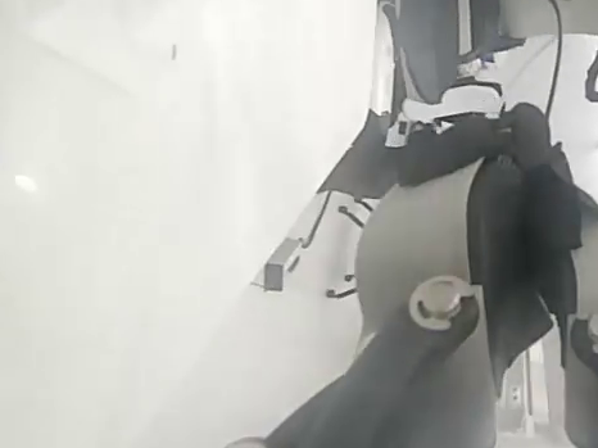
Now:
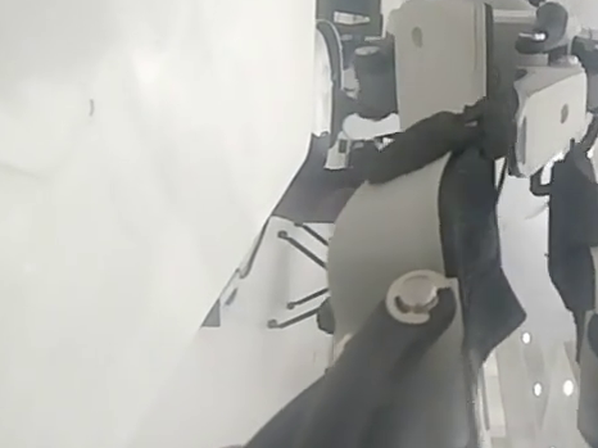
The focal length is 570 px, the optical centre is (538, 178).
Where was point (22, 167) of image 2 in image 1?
[114, 94]
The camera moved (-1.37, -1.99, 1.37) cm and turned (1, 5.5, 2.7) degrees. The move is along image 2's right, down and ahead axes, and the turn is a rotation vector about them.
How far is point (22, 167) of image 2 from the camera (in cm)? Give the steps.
In image 1: (114, 94)
Lens distortion: small
Without the rotation = (114, 94) rotated by (-1, -5.5, -2.7) degrees = (20, 121)
Parallax in y = 121 - 167 = -46 px
Pixels from centre = 121 - 178 = -57 px
Depth = (focal length · move down - pixels from centre · move ahead) / parallax = (570 · (-1.99) - (-57) · 1.37) / (-46) = (-1134.3 - (-78.09)) / (-46) = -1056.21 / (-46) = 23.0 cm
